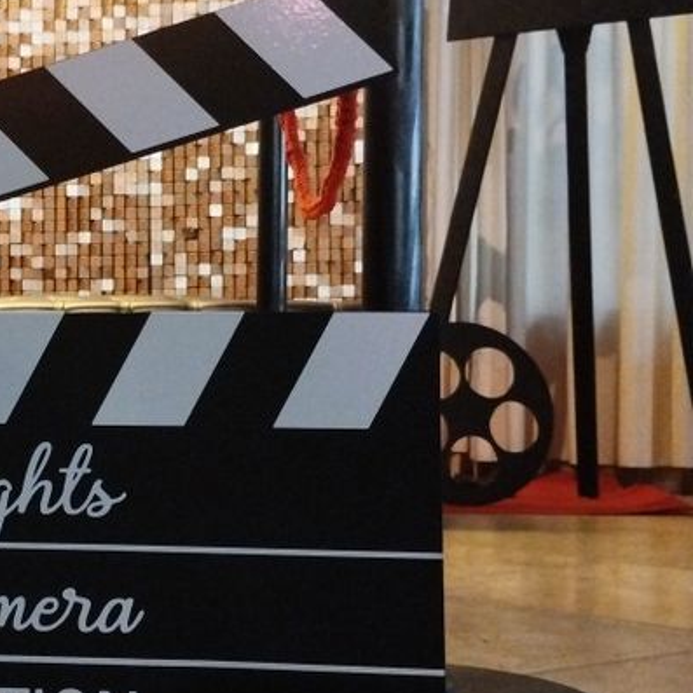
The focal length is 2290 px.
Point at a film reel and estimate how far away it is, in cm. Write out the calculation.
Pixel: (487, 416)
Endpoints: (487, 327), (491, 501)
Size in pixels = √((491 − 487)² + (501 − 327)²) = 174 px
Actual size ≈ 31.1 cm
Depth = focal length × actual size ÷ size in pixels = 2290 × 31.1 ÷ 174 = 409.3 cm
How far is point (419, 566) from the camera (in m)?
2.117
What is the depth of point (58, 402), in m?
2.156
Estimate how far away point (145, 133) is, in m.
2.178
